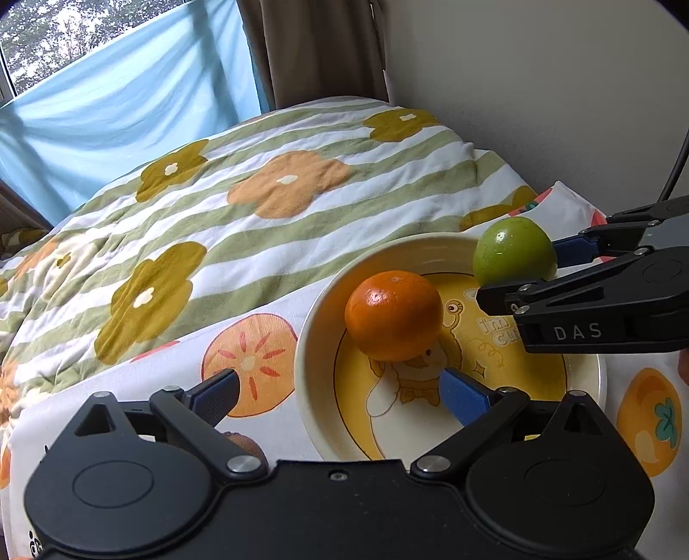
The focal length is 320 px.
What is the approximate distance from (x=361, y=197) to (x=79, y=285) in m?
0.739

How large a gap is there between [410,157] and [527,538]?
0.771 metres

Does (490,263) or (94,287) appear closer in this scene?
(490,263)

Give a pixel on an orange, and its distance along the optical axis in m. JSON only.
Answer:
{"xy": [392, 320], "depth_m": 0.179}

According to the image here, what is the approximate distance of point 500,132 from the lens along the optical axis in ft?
2.545

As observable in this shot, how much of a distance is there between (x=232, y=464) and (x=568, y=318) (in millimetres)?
116

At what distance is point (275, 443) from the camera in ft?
0.622

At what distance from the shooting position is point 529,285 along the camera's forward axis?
5.44 inches

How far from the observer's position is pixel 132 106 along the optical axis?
0.954 meters

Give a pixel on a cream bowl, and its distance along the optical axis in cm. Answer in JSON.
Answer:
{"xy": [309, 327], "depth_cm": 20.0}

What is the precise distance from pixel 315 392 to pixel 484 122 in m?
0.989

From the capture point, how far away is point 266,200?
0.671 m

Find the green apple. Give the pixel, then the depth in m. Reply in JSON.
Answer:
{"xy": [512, 254], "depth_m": 0.166}

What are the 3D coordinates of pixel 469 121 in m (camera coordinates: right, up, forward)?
(0.425, 0.577, 0.869)

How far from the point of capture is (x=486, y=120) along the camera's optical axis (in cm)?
80.1

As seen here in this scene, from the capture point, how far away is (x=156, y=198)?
79.1 cm

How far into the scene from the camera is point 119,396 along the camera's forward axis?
8.82 inches

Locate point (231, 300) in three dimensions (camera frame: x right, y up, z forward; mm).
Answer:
(-174, -2, 500)

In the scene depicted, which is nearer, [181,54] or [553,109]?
[553,109]

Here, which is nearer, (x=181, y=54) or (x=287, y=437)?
(x=287, y=437)
